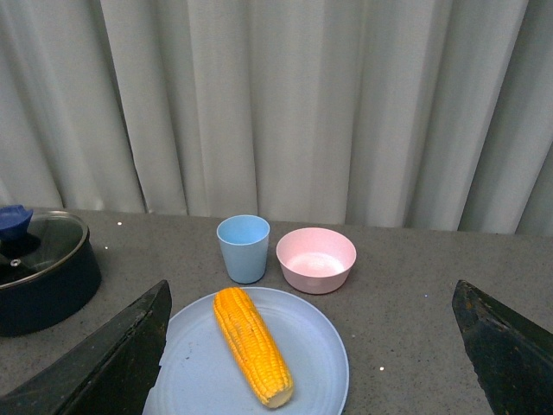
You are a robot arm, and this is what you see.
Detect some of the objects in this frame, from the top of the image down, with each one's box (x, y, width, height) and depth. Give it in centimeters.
- gray curtain: [0, 0, 553, 235]; 59.5 cm
- black pot: [0, 212, 101, 124]; 42.3 cm
- light blue cup: [217, 214, 53, 70]; 54.8 cm
- pink bowl: [276, 227, 80, 67]; 56.3 cm
- yellow corn cob: [213, 287, 81, 121]; 37.6 cm
- light blue plate: [143, 287, 206, 128]; 38.6 cm

